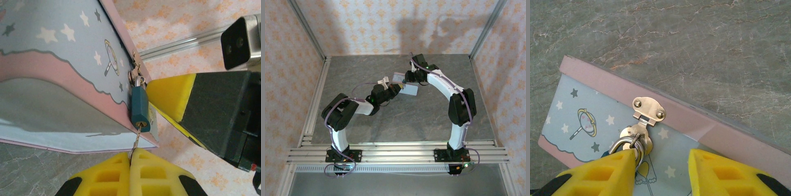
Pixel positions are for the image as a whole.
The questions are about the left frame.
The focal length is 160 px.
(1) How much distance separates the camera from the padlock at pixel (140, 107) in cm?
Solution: 10.2 centimeters
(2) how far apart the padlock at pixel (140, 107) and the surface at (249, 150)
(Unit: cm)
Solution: 8.1 centimeters
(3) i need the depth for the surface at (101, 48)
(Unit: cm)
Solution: 8.5 centimeters
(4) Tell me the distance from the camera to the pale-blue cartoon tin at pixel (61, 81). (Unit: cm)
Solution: 5.3 centimeters
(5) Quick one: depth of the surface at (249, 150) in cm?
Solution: 10.8 centimeters
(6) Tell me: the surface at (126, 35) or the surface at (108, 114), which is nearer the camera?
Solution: the surface at (108, 114)
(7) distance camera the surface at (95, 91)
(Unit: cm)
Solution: 7.2 centimeters
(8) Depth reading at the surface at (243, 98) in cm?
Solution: 10.3 centimeters
